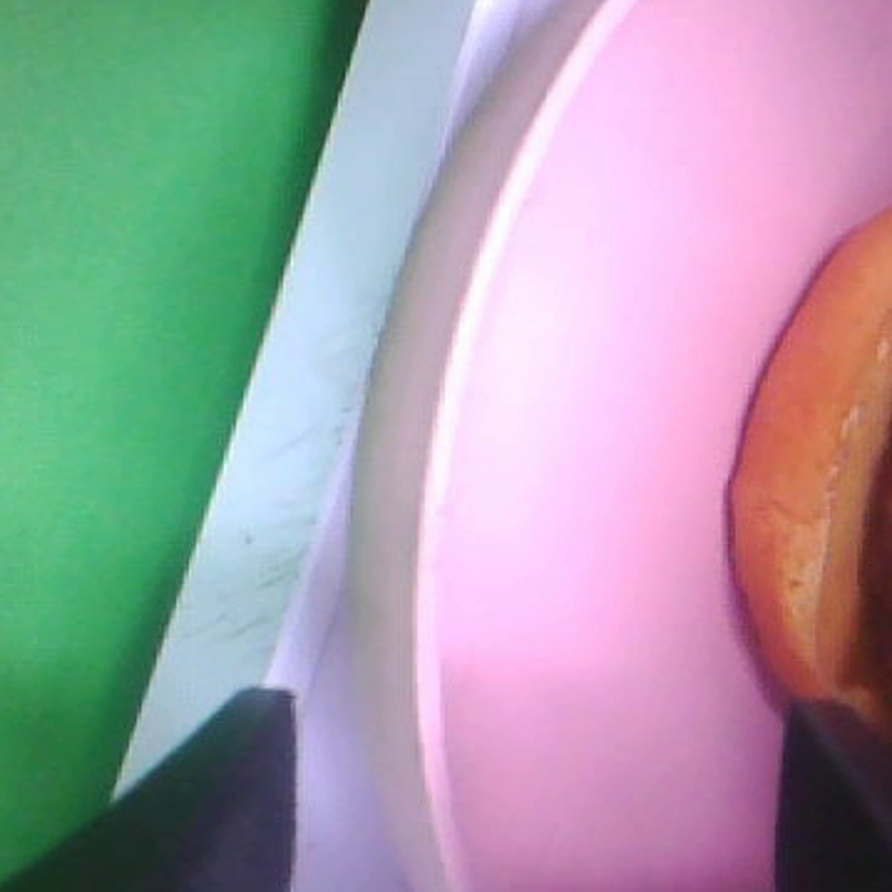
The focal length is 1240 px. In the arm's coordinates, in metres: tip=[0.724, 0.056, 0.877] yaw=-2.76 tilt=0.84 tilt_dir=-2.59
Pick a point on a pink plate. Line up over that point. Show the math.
Pink plate: pixel (756, 75)
Going straight down, the gripper lands at: (24, 555)
Error right in the image ~ 0.108 m
Error up in the image ~ 0.073 m
Image right, in the arm's axes = (cos(yaw), sin(yaw)) = (cos(-2.76), sin(-2.76)) = (-0.928, -0.372)
Image up, in the arm's axes = (-sin(yaw), cos(yaw)) = (0.372, -0.928)
Move = error right * image right + error up * image up = 0.108 * (-0.928, -0.372) + 0.073 * (0.372, -0.928) = (-0.073, -0.108) m
Target = tip + move = (0.724, 0.056) + (-0.073, -0.108) = (0.651, -0.052) m
Distance to move = sqrt((-0.073)**2 + (-0.108)**2) = 0.130 m
Already lined up (within 0.02 m)? 0.130 >= 0.02, so no
